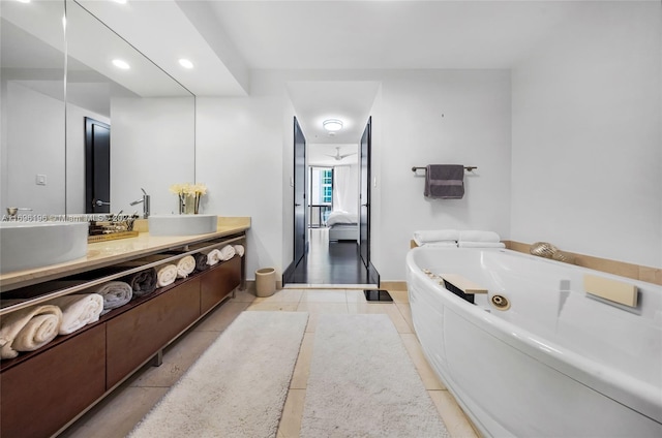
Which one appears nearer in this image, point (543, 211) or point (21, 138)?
point (21, 138)

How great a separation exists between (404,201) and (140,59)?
2.59 metres

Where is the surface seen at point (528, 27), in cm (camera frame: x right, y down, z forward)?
(158, -154, 180)

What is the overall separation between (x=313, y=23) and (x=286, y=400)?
8.23 feet

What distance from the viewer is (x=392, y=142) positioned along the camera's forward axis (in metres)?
2.35

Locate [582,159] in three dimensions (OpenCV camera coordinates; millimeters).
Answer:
(1828, -432, 1623)

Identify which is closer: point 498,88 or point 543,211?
point 543,211

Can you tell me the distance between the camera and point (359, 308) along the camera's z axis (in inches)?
78.3

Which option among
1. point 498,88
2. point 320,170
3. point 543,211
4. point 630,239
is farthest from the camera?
point 320,170

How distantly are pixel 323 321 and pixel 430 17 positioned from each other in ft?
8.13

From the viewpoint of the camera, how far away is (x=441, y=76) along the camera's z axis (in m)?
2.35

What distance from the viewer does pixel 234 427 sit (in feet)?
2.95

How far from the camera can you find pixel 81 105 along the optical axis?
1.36 meters

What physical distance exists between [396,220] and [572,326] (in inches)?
56.3

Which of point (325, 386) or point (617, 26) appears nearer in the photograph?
point (325, 386)

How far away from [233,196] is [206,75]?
3.71 feet

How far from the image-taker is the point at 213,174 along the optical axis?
7.81 ft

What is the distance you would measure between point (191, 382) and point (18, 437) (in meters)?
0.53

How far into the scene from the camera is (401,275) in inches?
94.5

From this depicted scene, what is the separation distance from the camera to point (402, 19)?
1720 millimetres

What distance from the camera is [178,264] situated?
4.61 feet

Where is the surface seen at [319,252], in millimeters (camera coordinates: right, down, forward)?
(-229, 647, 4305)

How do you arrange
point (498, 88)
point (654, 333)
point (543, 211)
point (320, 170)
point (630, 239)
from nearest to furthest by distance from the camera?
point (654, 333), point (630, 239), point (543, 211), point (498, 88), point (320, 170)
